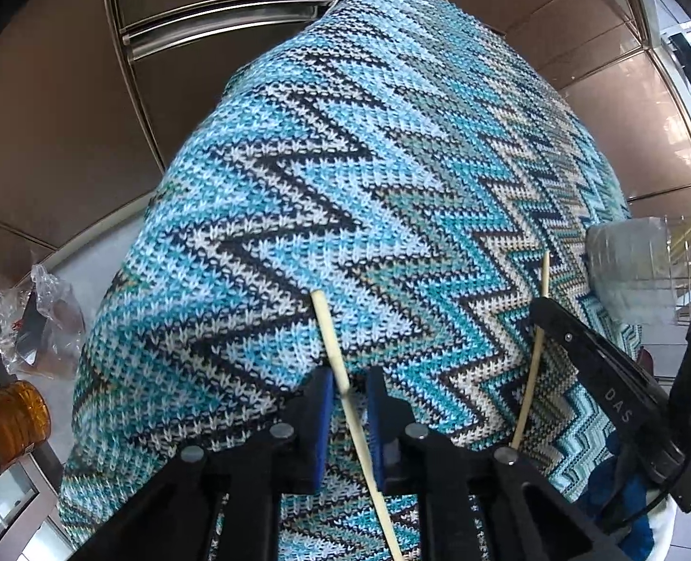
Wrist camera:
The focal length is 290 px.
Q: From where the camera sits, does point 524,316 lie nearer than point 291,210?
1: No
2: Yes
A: 1
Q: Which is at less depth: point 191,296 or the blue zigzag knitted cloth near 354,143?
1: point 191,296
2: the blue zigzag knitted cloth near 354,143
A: 1
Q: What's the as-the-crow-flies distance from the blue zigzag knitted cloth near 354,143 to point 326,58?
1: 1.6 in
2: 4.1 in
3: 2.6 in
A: 3
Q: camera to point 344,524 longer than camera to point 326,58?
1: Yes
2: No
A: 2
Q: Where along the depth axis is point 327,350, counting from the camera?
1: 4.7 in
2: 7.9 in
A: 1
